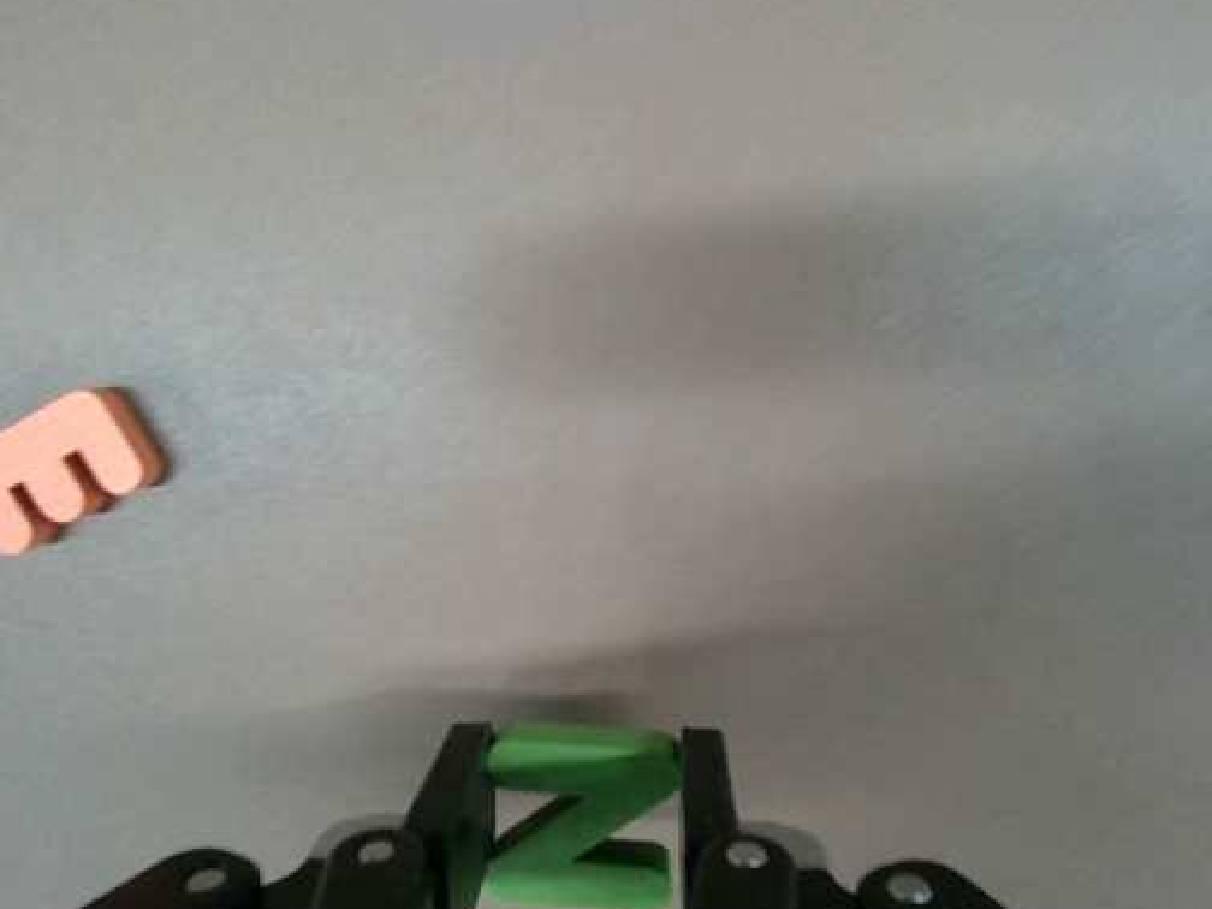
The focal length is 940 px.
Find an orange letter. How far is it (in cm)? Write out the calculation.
Pixel: (56, 472)
Edges: (29, 416), (83, 518)
Size in the image = sqrt((83 - 29)**2 + (518 - 416)**2) = 115 px
Physical size ~ 2.0 cm
Distance from the camera = focal length * physical size / size in the image = 940 * 2.0 / 115 = 16.3 cm
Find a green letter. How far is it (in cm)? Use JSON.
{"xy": [568, 818], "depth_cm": 15.2}
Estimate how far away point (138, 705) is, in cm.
17.7
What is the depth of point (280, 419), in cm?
17.2
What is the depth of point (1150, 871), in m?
0.19
